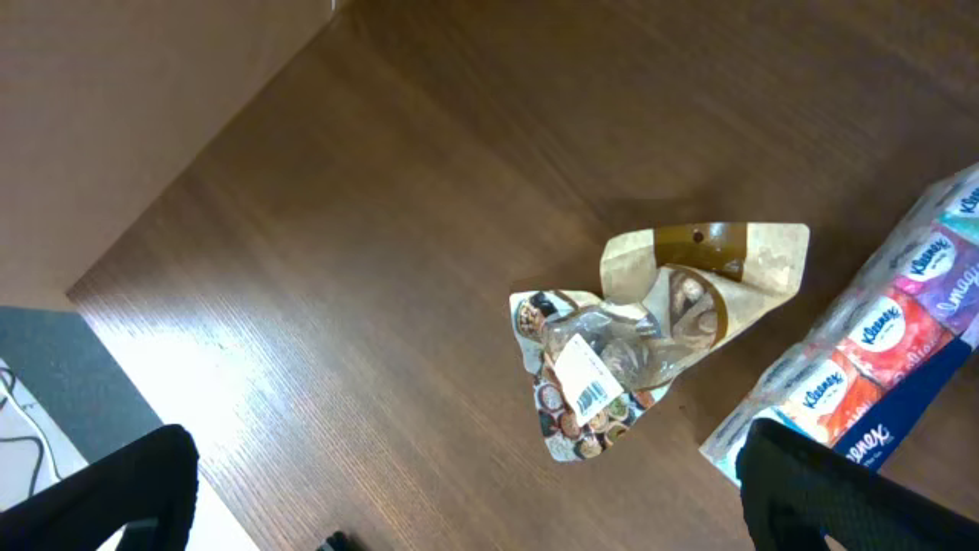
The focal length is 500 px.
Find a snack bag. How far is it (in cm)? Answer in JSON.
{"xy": [643, 345], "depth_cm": 34.2}
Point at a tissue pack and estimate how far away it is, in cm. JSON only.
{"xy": [872, 368], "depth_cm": 30.9}
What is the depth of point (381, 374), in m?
0.418
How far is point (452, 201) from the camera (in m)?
0.438
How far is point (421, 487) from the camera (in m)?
0.396
